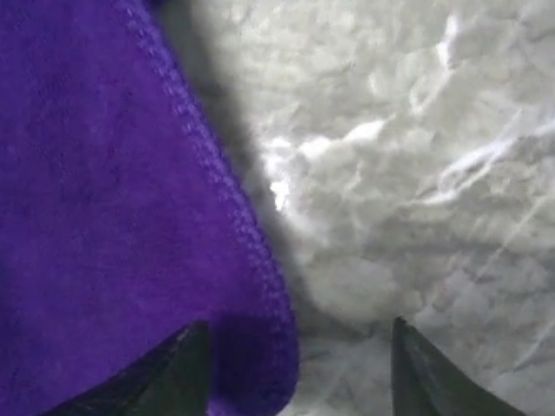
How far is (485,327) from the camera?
14.1 centimetres

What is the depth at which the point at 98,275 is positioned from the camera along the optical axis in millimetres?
157

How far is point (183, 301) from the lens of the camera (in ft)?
0.500

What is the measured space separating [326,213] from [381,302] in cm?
2.4

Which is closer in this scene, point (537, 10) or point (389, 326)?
point (537, 10)

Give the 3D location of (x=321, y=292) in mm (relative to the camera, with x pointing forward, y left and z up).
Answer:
(150, -10, -20)

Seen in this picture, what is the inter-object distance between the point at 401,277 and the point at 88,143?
2.93 inches

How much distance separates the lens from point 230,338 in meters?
0.149

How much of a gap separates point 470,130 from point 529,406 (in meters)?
0.065

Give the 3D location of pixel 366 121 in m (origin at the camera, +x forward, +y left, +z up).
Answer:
(0.137, -0.018, 0.018)

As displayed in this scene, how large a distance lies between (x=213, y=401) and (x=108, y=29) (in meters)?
0.085

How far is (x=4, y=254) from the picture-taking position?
162mm

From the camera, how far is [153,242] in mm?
150

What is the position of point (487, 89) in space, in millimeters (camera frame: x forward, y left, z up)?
(129, -41, 23)

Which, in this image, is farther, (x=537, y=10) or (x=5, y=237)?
(x=5, y=237)

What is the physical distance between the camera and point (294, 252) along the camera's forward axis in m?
0.149

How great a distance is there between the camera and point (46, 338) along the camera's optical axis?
166mm

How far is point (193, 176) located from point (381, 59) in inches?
1.79

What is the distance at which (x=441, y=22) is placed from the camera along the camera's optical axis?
0.420 ft
